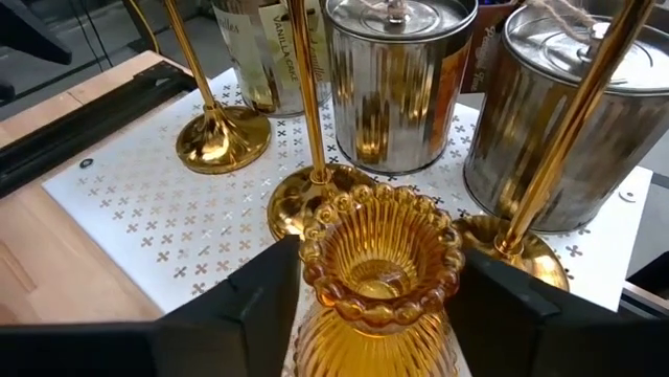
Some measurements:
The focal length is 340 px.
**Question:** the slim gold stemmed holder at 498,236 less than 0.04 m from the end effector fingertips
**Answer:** No.

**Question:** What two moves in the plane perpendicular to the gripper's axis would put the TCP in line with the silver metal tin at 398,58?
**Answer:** Right by 0.015 m, then up by 0.057 m.

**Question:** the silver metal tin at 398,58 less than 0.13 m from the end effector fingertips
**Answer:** Yes.

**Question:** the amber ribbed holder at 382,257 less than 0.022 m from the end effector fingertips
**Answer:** Yes.

